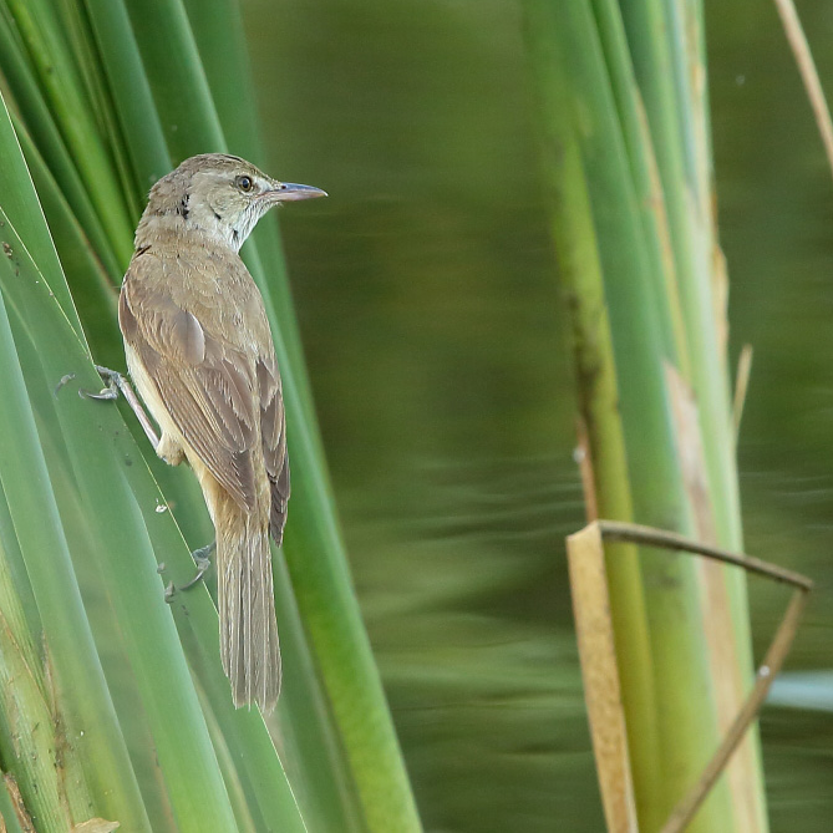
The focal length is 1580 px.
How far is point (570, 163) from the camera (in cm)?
41.8
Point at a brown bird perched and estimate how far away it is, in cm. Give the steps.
Location: (213, 387)
Opposite edges: (191, 157), (263, 709)
Apparent size = √((263 - 191)² + (709 - 157)²) = 557 px
Real size ≈ 16.5 cm
Distance = focal length × real size / apparent size = 1580 × 16.5 / 557 = 46.8 cm
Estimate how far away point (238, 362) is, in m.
0.475
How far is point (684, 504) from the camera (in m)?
0.423
